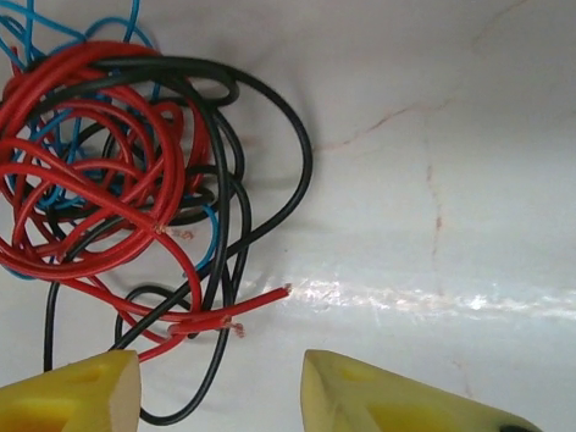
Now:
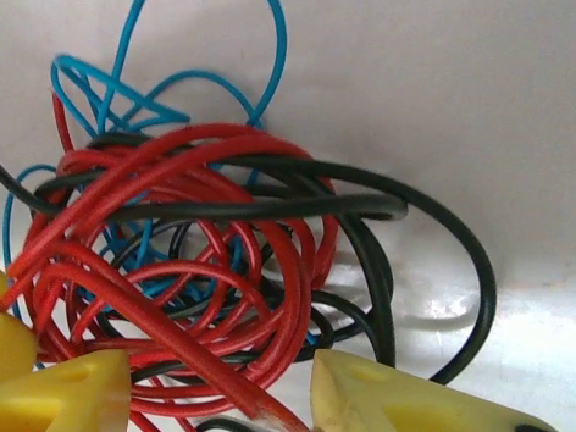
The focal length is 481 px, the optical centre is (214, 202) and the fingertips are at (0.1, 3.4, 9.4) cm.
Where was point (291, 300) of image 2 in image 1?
[167, 156]
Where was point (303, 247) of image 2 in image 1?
[174, 120]
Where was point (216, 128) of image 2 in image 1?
[101, 42]
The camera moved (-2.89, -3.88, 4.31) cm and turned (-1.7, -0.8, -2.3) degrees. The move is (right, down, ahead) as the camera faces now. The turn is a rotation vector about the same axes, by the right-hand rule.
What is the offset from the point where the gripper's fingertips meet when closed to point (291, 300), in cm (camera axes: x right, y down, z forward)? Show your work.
Match in image 1: (167, 156)
Lens distortion: small
Corrected for the turn = (167, 156) rotated by (1.7, 0.8, 2.3) degrees = (176, 140)
Disparity in y = 140 - 300 = -160 px
Pixels from centre = 140 - 202 = -62 px
Depth = (focal length × move down - pixels from centre × move ahead) / disparity = (481 × (-3.88) - (-62) × 4.31) / (-160) = (-1866.28 - (-267.22)) / (-160) = -1599.06 / (-160) = 10.0 cm
Right of the camera = (x - centre x) × depth / focal length = (291 - 214) × 10.0 / 481 = 1.6 cm
Down from the camera = (y - centre y) × depth / focal length = (300 - 202) × 10.0 / 481 = 2.0 cm
Offset = (right, down, depth) - fingertips = (1.6, 2.0, 10.0) - (0.1, 3.4, 9.4) = (1.5, -1.4, 0.6) cm
Is that point where the fingertips would close? maybe
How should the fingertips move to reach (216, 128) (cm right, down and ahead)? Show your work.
Match in image 1: (101, 42)
Lens distortion: small
Corrected for the turn = (101, 42) rotated by (1.7, 0.8, 2.3) degrees = (114, 22)
Disparity in y = 22 - 128 = -106 px
Pixels from centre = 22 - 202 = -180 px
Depth = (focal length × move down - pixels from centre × move ahead) / disparity = (481 × (-3.88) - (-180) × 4.31) / (-106) = (-1866.28 - (-775.8)) / (-106) = -1090.48 / (-106) = 10.3 cm
Right of the camera = (x - centre x) × depth / focal length = (216 - 214) × 10.3 / 481 = 0.0 cm
Down from the camera = (y - centre y) × depth / focal length = (128 - 202) × 10.3 / 481 = -1.6 cm
Offset = (right, down, depth) - fingertips = (0.0, -1.6, 10.3) - (0.1, 3.4, 9.4) = (-0.1, -5.0, 0.9) cm
Is that point where the fingertips would close? no
